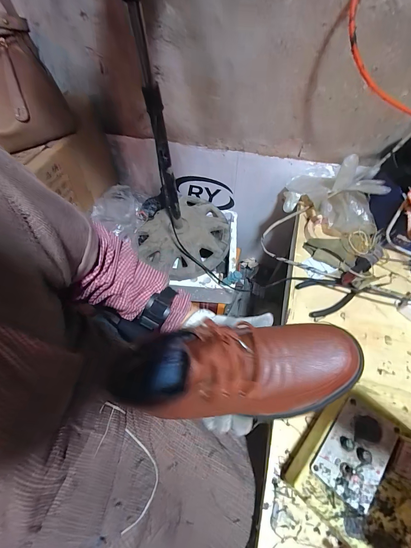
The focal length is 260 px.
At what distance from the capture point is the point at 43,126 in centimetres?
52.4

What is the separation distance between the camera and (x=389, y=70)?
1.621 ft

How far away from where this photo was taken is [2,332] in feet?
0.59

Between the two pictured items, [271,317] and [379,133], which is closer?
[271,317]

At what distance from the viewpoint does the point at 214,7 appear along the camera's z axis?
47.5 centimetres

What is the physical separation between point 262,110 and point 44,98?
0.46 meters

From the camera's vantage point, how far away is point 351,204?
593 millimetres

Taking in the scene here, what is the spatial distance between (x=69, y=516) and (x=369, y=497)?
0.35m

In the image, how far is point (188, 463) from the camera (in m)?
0.39

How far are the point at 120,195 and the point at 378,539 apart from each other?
77.2cm

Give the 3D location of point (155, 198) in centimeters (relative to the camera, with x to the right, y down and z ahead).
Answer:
(-15.5, -23.3, 80.8)

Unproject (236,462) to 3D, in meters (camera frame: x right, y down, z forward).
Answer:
(0.050, 0.306, 0.425)

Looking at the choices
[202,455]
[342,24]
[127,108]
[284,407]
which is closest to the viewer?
[284,407]

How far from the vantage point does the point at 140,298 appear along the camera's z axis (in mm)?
379

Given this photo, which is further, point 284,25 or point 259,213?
point 259,213

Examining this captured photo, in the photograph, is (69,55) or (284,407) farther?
(69,55)

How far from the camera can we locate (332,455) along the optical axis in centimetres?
33.5

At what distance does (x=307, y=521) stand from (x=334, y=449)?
11.3 cm

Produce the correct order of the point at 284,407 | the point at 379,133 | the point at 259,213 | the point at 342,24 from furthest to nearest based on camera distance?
1. the point at 259,213
2. the point at 379,133
3. the point at 342,24
4. the point at 284,407

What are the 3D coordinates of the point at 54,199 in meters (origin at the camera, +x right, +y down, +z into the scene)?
(-0.137, -0.068, 0.237)

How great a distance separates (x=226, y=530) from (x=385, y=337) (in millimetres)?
412

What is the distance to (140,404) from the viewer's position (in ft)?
1.00

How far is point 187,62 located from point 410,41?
41.4cm
